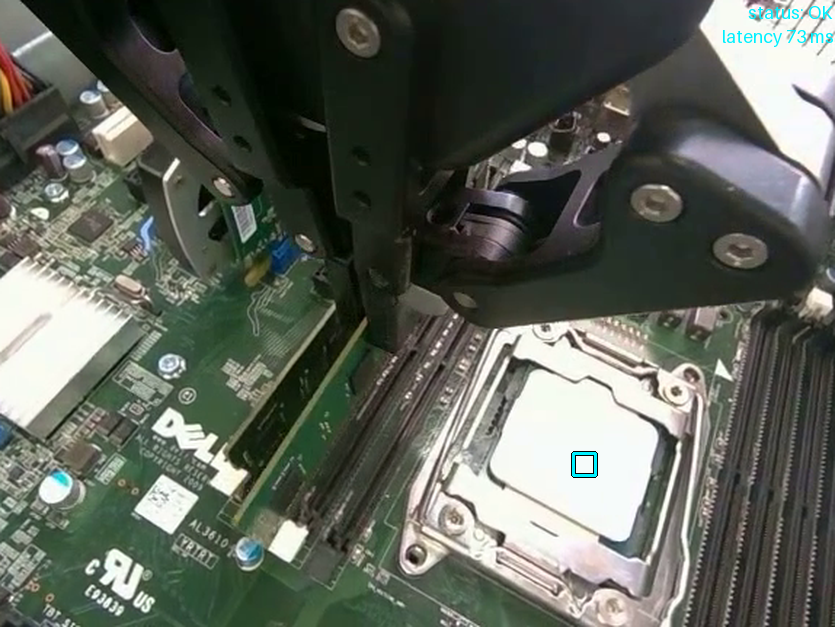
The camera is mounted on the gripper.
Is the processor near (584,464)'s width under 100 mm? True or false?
True
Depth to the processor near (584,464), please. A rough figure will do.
167 mm
